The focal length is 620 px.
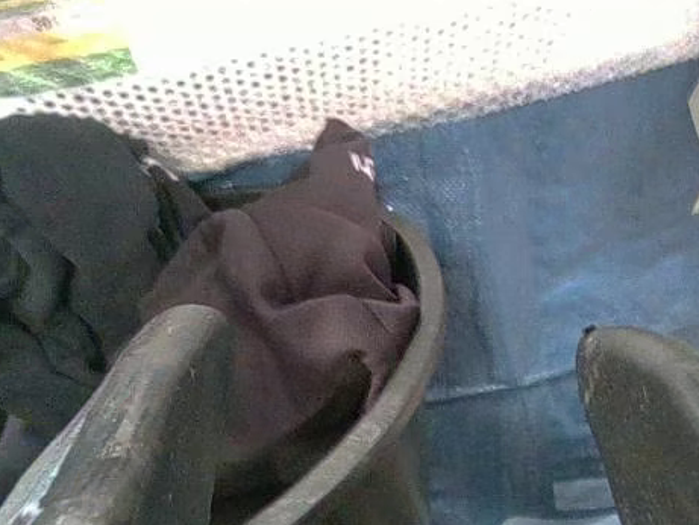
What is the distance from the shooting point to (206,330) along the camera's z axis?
0.090 metres

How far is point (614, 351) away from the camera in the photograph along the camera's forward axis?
0.090 m

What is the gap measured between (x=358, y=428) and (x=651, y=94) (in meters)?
0.370

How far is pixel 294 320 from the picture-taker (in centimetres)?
21.5

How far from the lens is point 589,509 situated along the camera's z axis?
0.555 metres

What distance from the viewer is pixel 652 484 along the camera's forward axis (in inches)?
3.08

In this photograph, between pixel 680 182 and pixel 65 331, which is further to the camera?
pixel 680 182

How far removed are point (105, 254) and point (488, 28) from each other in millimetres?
248

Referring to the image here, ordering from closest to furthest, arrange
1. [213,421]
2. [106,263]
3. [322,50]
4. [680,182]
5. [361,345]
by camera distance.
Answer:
[213,421]
[361,345]
[106,263]
[322,50]
[680,182]

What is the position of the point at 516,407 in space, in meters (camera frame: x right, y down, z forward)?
(0.133, 0.116, 0.486)

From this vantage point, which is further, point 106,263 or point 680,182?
point 680,182

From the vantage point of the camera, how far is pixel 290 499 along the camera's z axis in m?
0.167

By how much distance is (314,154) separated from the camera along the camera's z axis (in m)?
0.274

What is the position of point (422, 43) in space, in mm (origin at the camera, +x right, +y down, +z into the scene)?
(42, -126, 354)

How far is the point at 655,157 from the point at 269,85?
0.975 ft

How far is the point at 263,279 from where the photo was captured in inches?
9.16

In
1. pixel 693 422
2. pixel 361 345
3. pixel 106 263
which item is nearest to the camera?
pixel 693 422

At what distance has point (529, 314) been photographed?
463 millimetres

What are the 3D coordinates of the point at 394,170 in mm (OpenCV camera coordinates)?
(30, -60, 404)

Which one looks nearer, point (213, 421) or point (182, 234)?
point (213, 421)

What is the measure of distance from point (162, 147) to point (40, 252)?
4.11 inches

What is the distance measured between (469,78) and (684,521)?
0.339m

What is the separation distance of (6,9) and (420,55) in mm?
216
